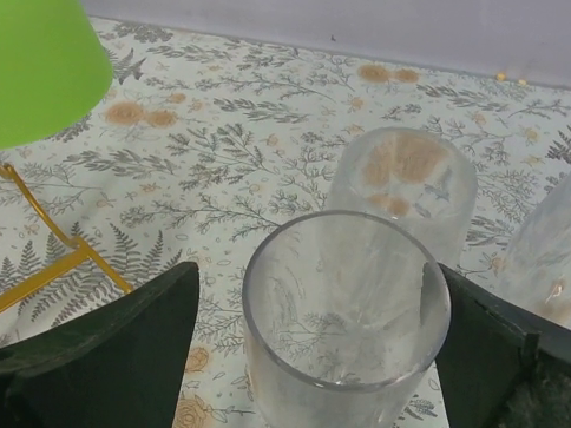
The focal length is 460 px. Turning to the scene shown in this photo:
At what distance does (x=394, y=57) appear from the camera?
596 millimetres

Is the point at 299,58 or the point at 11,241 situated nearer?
the point at 11,241

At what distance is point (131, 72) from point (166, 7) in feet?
0.456

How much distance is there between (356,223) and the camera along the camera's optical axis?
135 mm

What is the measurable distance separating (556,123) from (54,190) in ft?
1.723

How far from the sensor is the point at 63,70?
7.84 inches

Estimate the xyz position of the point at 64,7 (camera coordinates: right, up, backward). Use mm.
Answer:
(-91, 85, -195)

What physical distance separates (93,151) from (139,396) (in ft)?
1.312

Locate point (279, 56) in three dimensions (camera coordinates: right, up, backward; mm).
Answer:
(-7, 197, -578)

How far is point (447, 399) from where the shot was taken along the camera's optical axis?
0.400 ft

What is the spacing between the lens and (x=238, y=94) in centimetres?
52.4

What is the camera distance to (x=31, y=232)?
0.391 m

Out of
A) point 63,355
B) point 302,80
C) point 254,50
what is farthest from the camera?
point 254,50

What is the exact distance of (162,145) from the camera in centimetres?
46.6

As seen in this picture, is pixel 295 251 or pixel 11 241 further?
pixel 11 241

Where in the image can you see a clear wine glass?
[343,330]

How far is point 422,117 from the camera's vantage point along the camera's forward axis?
19.85 inches
